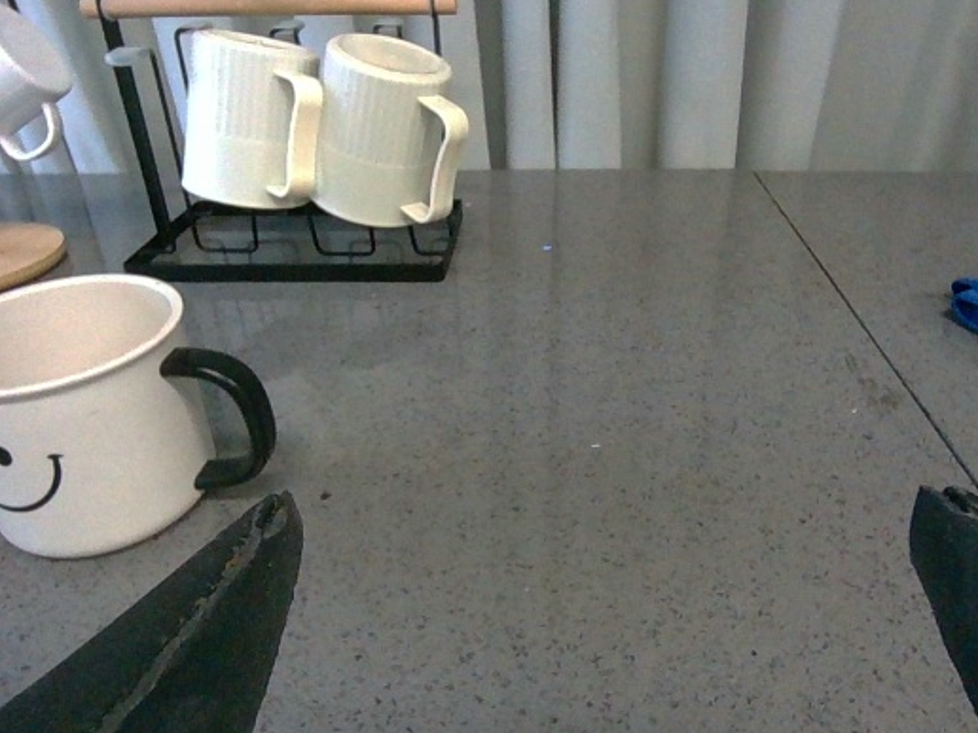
Q: What's nearer the fingertips, the small white mug @ (253,103) or the cup @ (59,385)?
A: Nearer: the cup
